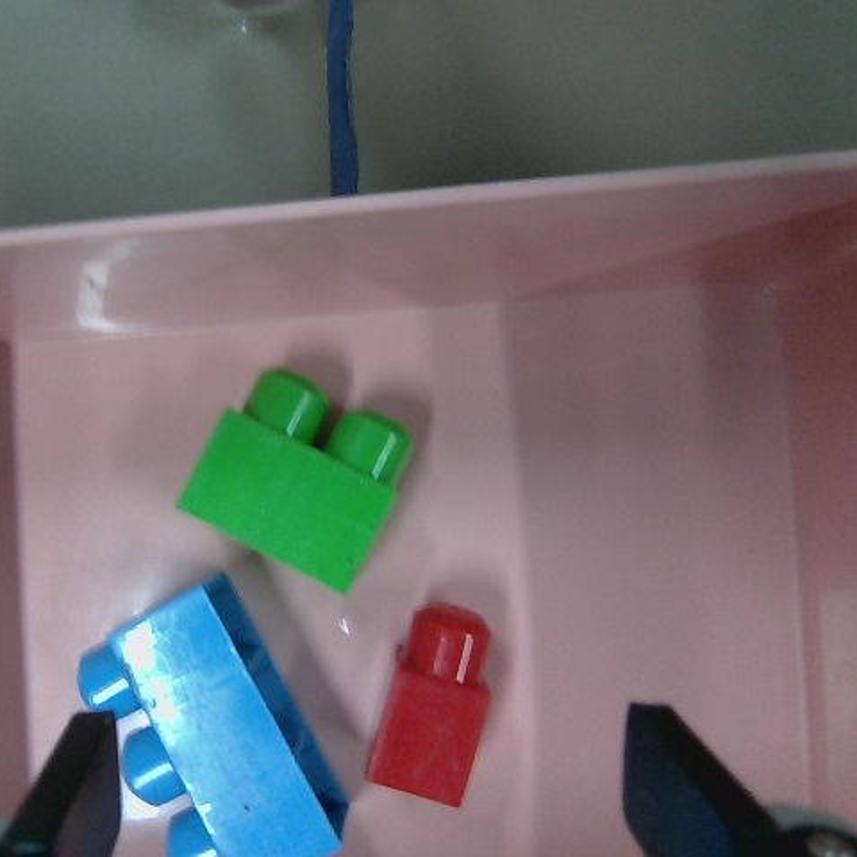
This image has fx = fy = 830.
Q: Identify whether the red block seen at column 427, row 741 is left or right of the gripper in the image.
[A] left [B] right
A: [B] right
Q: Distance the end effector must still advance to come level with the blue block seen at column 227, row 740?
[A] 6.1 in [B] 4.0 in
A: [B] 4.0 in
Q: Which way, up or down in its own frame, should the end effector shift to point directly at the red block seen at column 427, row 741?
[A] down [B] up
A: [A] down
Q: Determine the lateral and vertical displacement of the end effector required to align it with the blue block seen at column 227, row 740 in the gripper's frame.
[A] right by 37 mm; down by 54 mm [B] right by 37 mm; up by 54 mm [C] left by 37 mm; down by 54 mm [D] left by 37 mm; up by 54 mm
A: [C] left by 37 mm; down by 54 mm
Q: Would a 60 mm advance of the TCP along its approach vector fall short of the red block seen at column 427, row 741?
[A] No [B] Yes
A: [B] Yes
